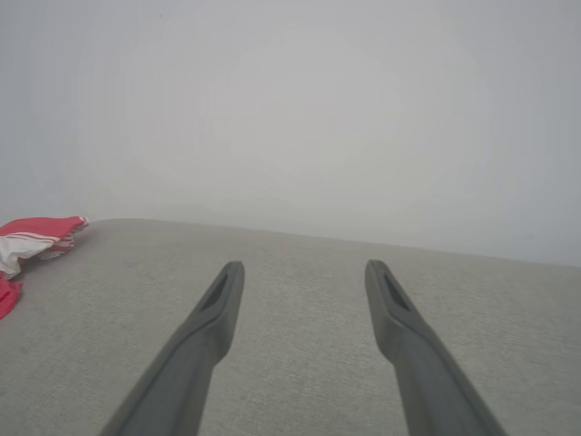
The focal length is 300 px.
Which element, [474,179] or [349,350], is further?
[474,179]

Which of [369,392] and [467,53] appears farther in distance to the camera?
[467,53]

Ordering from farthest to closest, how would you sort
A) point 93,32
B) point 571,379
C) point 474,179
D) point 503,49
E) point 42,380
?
point 93,32, point 474,179, point 503,49, point 42,380, point 571,379

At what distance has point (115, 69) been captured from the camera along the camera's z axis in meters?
0.597

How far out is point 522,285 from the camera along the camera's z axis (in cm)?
33.0

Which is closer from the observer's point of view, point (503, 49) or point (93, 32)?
point (503, 49)

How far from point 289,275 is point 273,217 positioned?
282 millimetres

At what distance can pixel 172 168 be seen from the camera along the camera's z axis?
667 millimetres

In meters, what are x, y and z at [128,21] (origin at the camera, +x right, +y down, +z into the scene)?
(-0.300, -0.363, 0.543)

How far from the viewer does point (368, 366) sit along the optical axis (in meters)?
0.253

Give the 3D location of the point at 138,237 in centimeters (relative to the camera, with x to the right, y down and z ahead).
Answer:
(-26.0, 3.4, 51.5)

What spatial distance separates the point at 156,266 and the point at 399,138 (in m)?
0.429

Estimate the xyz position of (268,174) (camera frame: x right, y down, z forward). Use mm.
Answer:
(-44, -88, 601)

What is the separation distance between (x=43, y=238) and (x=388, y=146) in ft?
1.870

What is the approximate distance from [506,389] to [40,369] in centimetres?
42.2

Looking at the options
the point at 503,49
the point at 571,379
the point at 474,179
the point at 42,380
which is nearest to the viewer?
the point at 571,379

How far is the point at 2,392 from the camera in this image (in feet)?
0.899

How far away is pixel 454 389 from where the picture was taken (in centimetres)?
6.1

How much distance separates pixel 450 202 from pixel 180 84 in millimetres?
545

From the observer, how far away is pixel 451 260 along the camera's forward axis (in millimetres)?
383

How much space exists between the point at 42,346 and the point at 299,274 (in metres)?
0.292

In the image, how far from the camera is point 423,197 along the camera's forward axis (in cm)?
53.0

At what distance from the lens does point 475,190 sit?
19.61 inches
